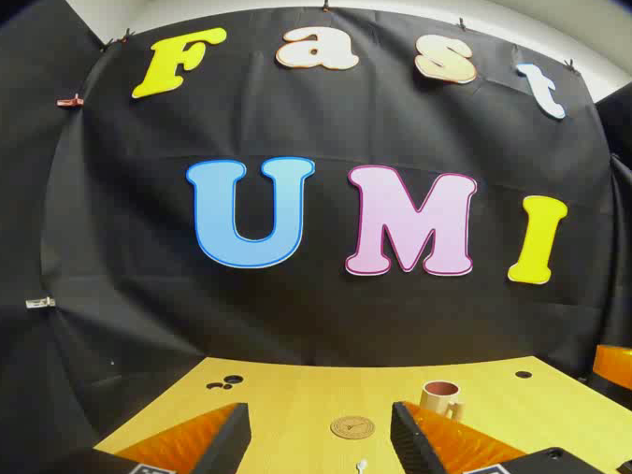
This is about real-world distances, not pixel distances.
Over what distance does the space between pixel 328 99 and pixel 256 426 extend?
2.973ft

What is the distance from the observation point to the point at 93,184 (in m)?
0.739

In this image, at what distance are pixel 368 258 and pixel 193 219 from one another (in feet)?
1.559

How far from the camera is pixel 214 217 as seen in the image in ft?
2.438

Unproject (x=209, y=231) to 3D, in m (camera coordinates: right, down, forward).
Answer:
(-0.274, -0.022, 0.743)

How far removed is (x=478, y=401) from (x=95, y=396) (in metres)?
1.006

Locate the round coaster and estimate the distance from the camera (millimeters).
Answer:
(351,427), 473 millimeters

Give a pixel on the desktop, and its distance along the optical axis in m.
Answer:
(286, 399), 0.589 m

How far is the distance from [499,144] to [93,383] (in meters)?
1.396

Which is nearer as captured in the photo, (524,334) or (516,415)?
(516,415)

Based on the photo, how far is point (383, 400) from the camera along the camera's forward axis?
58.3cm

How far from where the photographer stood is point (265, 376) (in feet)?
2.322

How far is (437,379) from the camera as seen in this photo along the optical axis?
682 mm

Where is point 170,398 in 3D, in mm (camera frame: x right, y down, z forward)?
(-339, 404, 529)

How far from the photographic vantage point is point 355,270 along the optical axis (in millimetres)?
755

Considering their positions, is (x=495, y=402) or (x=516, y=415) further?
(x=495, y=402)

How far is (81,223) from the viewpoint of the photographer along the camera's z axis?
2.254 ft

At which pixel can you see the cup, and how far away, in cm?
[440,397], 43.9 cm

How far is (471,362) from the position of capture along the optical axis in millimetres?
761

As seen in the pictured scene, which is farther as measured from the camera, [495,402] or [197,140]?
[197,140]
